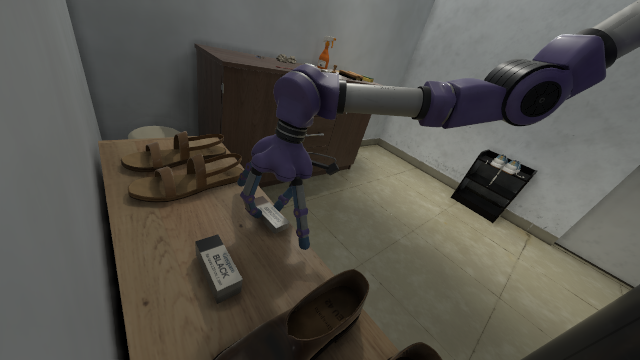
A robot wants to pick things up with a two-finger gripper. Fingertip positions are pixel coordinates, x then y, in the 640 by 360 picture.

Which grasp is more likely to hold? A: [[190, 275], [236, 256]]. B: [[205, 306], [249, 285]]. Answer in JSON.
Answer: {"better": "A", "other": "off_balance"}

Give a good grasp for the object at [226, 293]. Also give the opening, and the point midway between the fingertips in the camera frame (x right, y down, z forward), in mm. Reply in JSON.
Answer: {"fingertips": [[193, 283], [238, 260]], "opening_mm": 80, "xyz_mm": [-179, 159, 402]}

